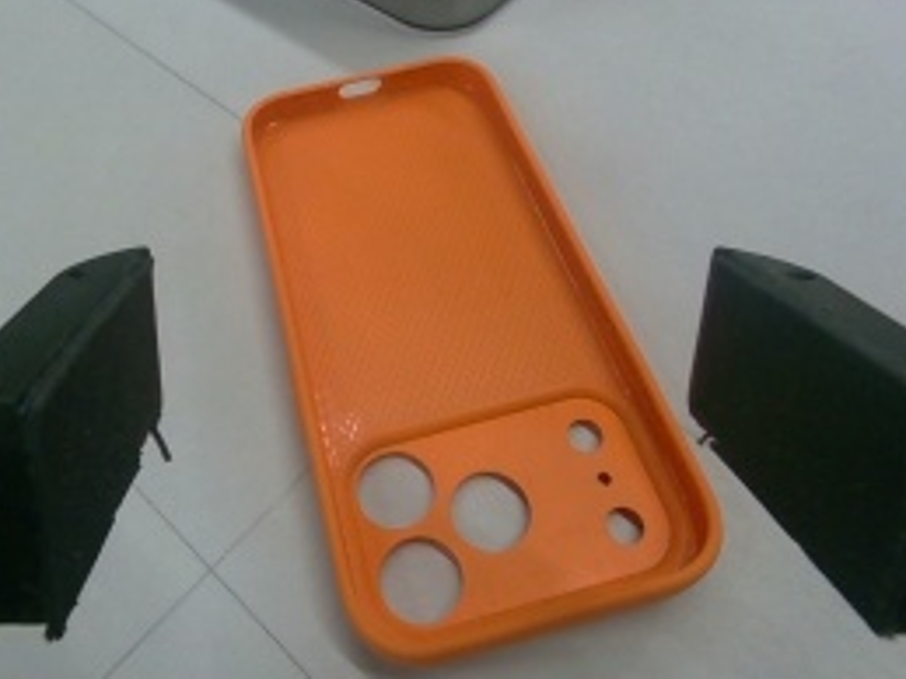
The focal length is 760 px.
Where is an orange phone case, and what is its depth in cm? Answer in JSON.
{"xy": [456, 337], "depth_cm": 18.6}
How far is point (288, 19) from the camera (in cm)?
26.0
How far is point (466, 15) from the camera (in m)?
0.248
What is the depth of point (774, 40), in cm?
23.9
